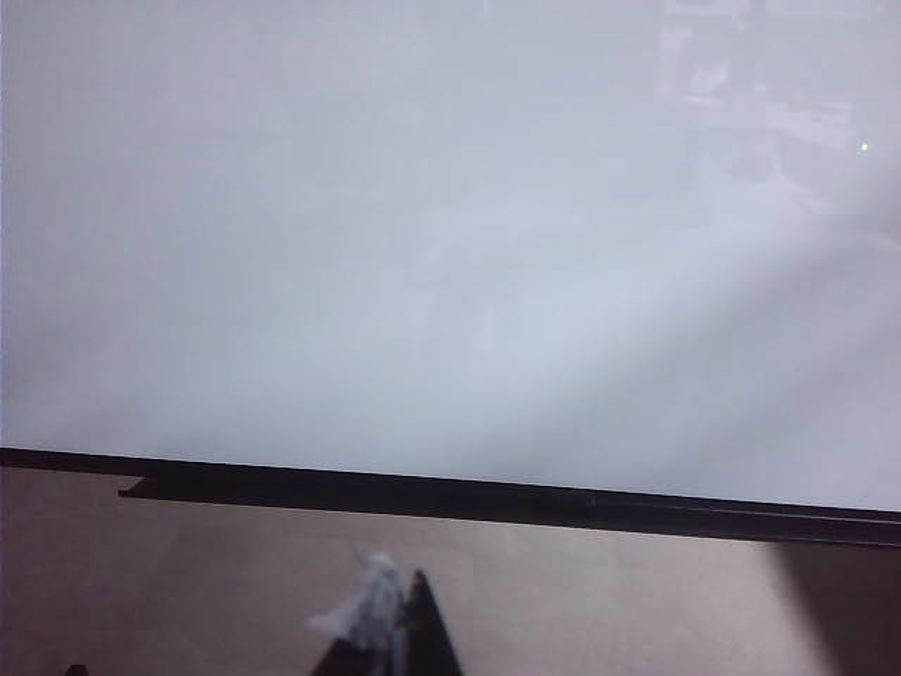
**Question:** What is the remaining forward travel for the fingers to reach the large glossy white whiteboard near (561, 242)? Give it in mm.
**Answer:** 304 mm

**Question:** Left of the end effector or right of it, where's the large glossy white whiteboard near (561, 242)?
**Answer:** right

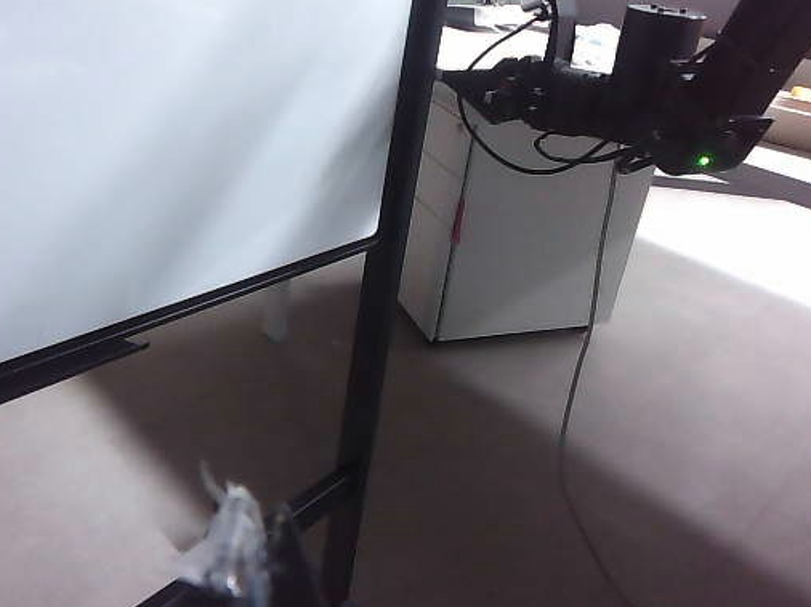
**Question:** What is the remaining forward travel for the fingers to reach the whiteboard near (103, 80)? Give it in mm.
**Answer:** 405 mm

**Question:** Left of the end effector or right of it, where's the whiteboard near (103, 80)?
**Answer:** left

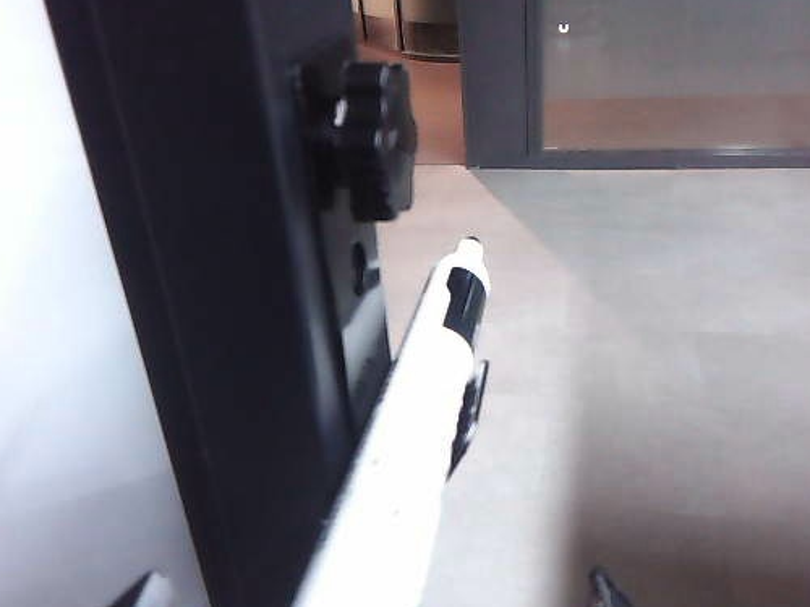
**Question:** What is the remaining forward travel for the fingers to reach the black knob near (373, 123)? Give it in mm.
**Answer:** 31 mm

